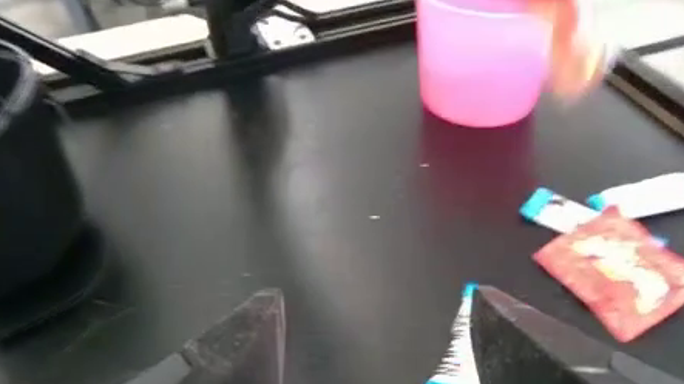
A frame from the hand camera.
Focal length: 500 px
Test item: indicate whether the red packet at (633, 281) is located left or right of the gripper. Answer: right
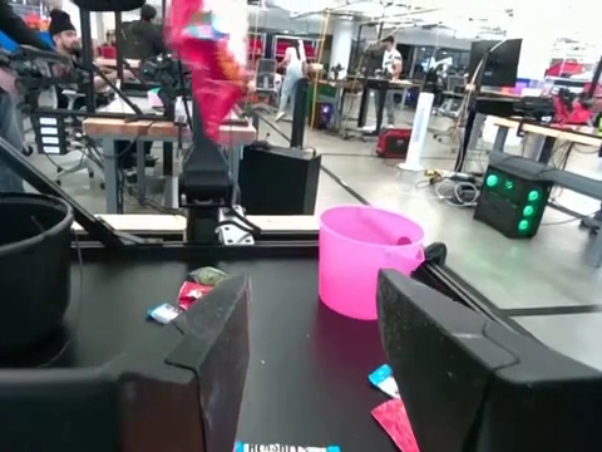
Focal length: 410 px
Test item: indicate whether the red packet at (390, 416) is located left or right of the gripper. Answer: right
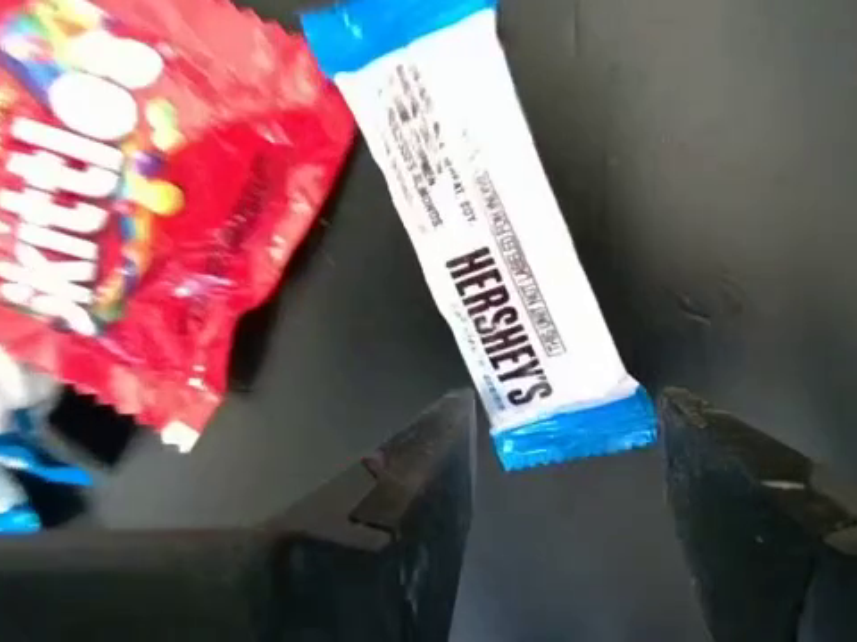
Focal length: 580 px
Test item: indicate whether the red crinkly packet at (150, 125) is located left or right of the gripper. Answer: left
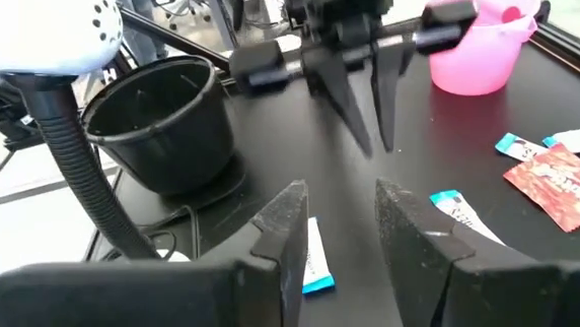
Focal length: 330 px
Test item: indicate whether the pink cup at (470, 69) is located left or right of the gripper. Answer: right
